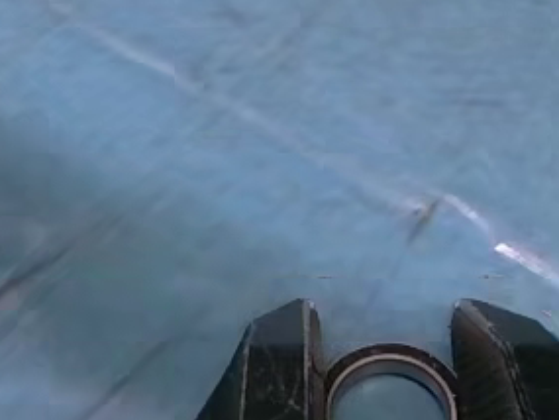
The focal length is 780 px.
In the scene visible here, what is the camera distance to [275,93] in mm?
137

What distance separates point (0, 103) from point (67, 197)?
0.083 ft

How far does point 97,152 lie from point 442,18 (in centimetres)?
7.2

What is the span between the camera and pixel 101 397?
100 mm

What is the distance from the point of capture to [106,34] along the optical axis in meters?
0.14

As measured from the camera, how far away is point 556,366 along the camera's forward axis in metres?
0.08

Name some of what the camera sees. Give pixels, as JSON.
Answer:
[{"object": "small black ring", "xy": [393, 417]}]

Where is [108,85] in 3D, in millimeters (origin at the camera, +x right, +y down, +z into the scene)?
(-30, -21, 137)

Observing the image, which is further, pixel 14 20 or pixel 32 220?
pixel 14 20

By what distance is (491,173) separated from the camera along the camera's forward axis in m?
0.13

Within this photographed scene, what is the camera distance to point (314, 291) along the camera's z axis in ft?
0.36

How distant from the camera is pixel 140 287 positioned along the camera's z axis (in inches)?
4.36

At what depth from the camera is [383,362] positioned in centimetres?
10.2

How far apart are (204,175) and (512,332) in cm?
5.7

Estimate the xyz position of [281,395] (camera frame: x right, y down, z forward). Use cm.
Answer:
(0.0, 1.8, 7.5)

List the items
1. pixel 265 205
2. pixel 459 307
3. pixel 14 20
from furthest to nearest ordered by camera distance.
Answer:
pixel 14 20 → pixel 265 205 → pixel 459 307

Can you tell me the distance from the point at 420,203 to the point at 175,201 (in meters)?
0.04
